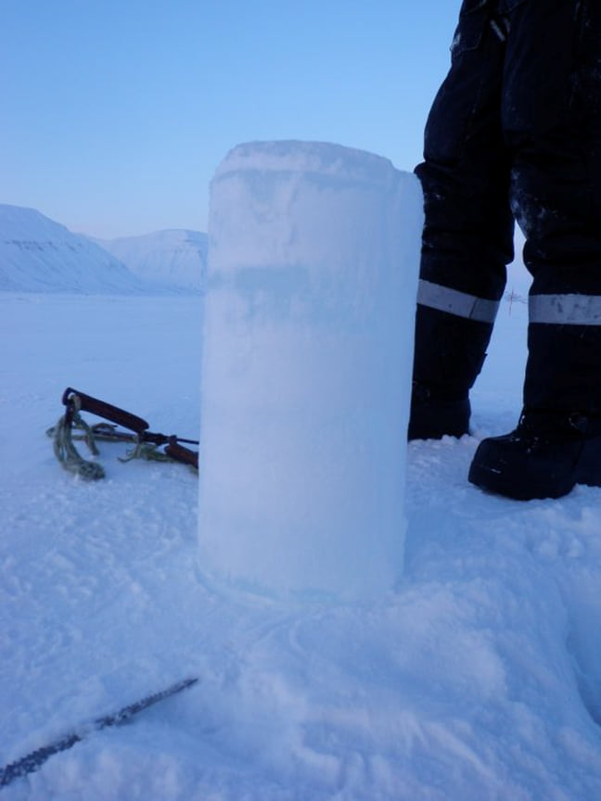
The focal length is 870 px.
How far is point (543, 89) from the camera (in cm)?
142.3
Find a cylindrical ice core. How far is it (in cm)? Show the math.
Location: (306, 368)
Edge pixels: (299, 591), (313, 146)
Apparent size = sqrt((313 - 299)^2 + (591 - 146)^2) = 445 px
Physical size: about 51.0 cm
Distance from the camera = focal length * physical size / apparent size = 870 * 51.0 / 445 = 99.7 cm
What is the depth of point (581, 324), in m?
1.44
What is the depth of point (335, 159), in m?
0.96
